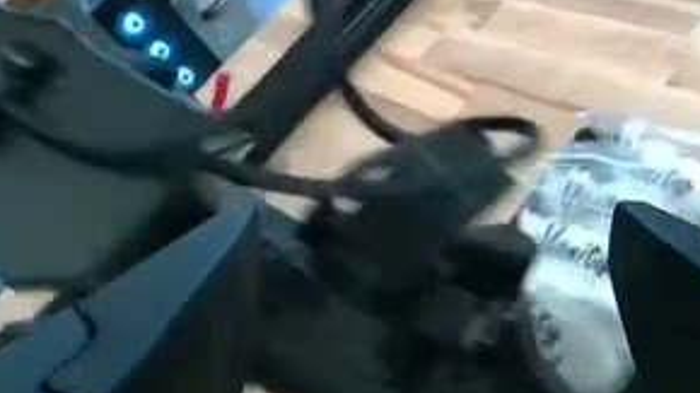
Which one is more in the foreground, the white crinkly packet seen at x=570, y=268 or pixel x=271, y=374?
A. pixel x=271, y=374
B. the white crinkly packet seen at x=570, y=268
A
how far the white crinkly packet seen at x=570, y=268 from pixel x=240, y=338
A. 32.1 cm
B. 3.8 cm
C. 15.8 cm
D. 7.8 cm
A
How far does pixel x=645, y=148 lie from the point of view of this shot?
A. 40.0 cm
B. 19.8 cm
A
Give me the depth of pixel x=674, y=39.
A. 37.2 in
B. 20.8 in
B
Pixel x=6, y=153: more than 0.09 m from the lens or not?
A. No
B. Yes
B
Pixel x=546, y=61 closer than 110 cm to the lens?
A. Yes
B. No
A
